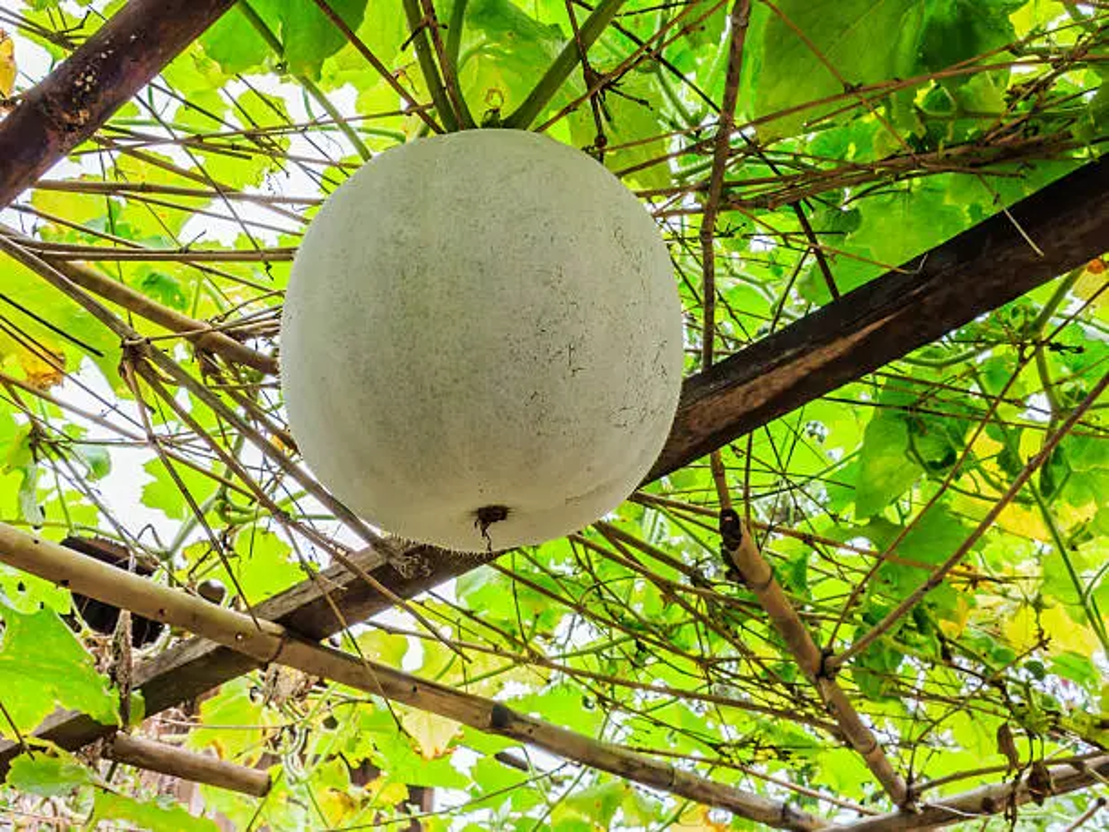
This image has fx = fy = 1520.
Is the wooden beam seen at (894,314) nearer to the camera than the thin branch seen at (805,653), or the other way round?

The wooden beam

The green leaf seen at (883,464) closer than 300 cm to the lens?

Yes

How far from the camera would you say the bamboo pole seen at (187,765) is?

190 cm

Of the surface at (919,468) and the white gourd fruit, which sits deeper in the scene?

The surface at (919,468)

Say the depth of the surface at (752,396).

129 cm

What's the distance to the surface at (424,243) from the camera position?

100 cm

